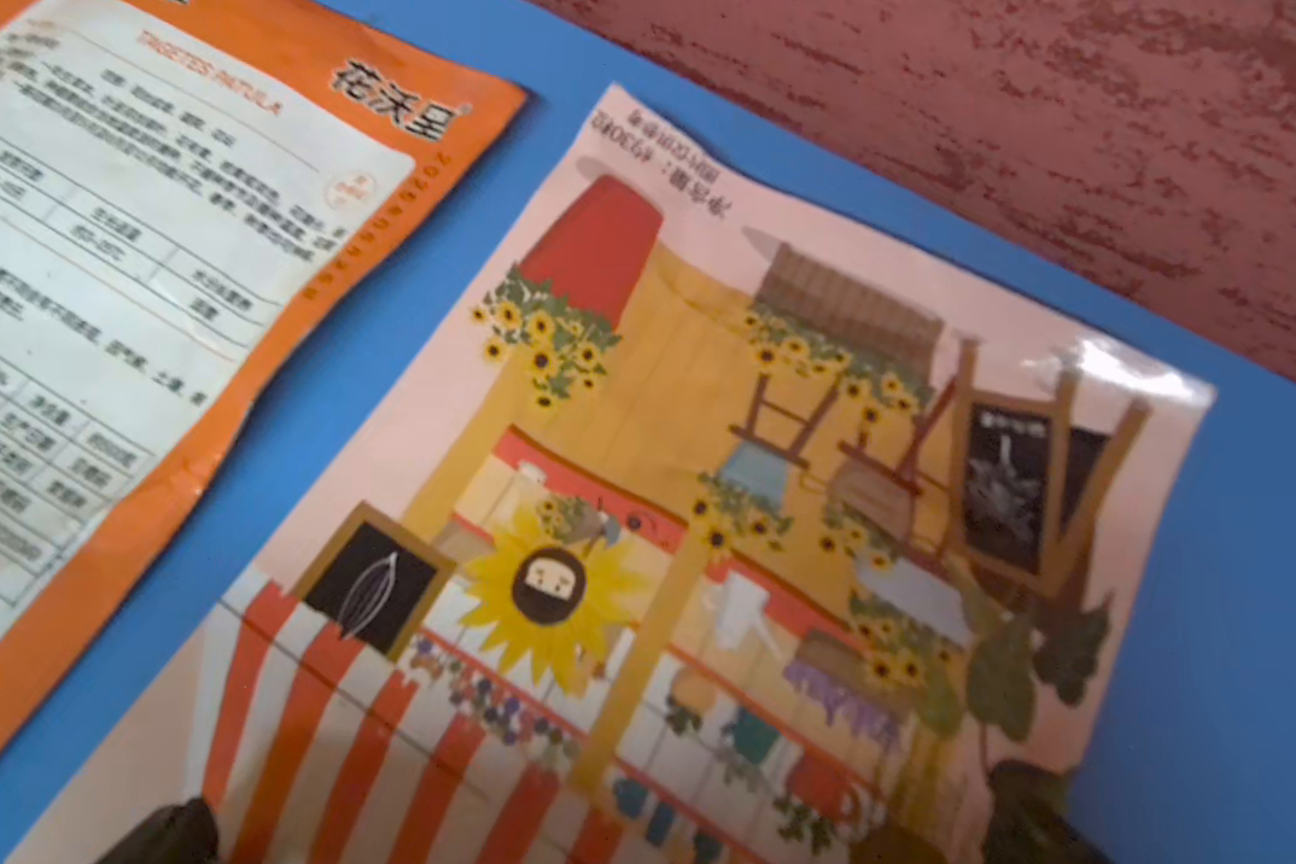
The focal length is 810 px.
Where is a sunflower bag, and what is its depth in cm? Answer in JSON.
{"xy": [702, 571], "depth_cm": 11.8}
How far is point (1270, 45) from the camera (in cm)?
23.9
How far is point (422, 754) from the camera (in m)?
0.105
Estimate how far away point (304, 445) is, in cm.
12.5
